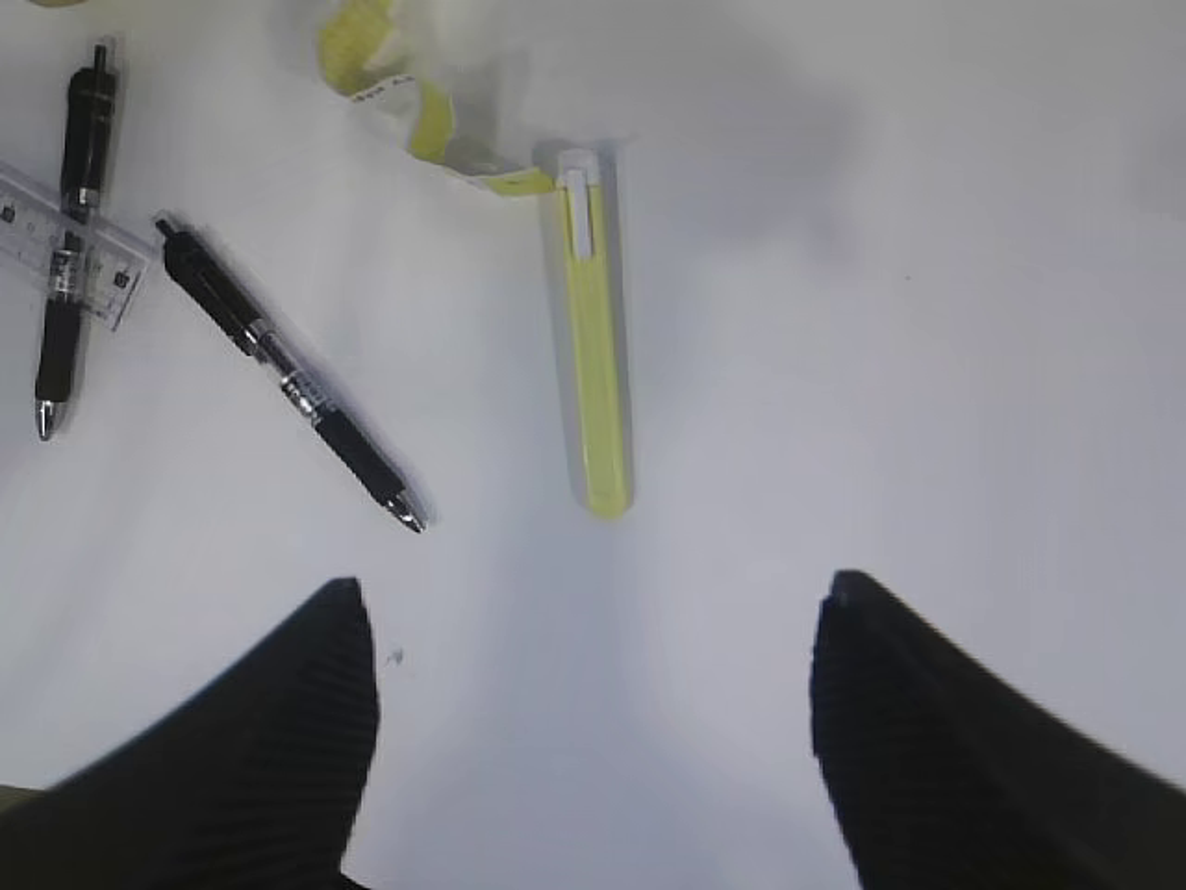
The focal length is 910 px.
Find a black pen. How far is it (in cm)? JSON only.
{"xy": [191, 267], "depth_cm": 33.2}
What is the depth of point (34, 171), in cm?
34.6
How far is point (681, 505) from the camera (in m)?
0.326
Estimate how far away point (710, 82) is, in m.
0.309
